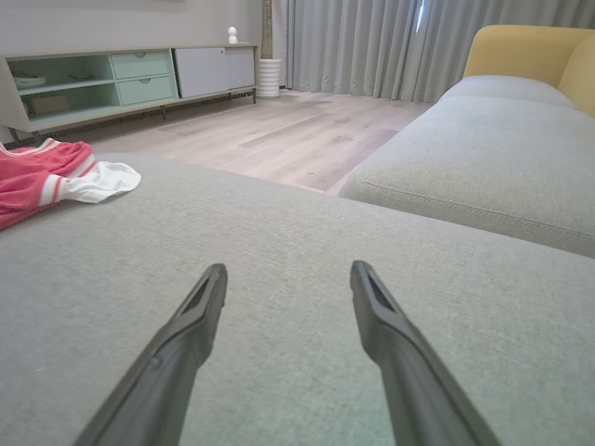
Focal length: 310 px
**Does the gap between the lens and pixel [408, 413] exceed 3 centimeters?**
yep

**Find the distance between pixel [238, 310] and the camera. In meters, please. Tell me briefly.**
In this image, the depth of pixel [238, 310] is roughly 0.192 meters.

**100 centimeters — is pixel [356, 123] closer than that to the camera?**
nope

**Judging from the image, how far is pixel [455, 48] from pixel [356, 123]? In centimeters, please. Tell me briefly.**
As the crow flies, pixel [455, 48] to pixel [356, 123] is 153.5 centimeters.

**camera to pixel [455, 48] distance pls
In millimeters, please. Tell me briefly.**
Pixel [455, 48] lies at roughly 3040 millimeters from the camera.

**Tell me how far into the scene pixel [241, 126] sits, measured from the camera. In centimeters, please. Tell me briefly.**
Pixel [241, 126] sits 227.1 centimeters from the camera.

